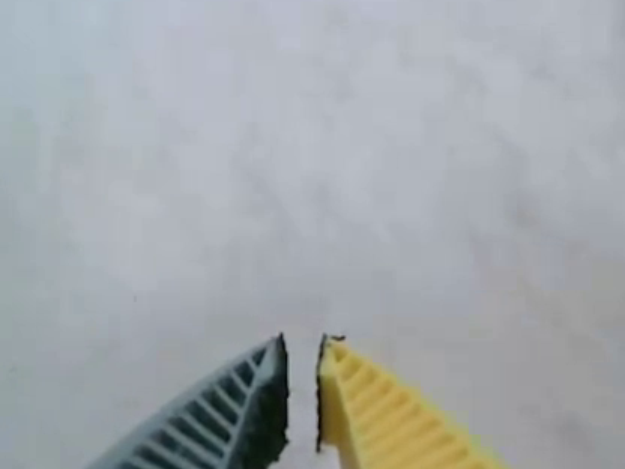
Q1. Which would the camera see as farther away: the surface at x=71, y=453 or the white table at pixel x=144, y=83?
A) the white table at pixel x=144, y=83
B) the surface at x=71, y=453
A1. A)

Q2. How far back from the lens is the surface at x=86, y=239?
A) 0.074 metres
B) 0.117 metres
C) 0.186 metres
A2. C)

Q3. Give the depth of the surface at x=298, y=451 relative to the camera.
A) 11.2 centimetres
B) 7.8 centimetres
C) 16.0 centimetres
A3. C)

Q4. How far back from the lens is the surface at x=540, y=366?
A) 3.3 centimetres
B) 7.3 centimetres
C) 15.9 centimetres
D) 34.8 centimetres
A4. C)

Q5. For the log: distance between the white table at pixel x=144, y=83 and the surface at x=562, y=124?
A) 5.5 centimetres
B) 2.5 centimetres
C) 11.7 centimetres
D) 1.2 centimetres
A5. C)

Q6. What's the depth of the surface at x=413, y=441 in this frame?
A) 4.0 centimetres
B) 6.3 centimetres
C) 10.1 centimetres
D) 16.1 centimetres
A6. C)

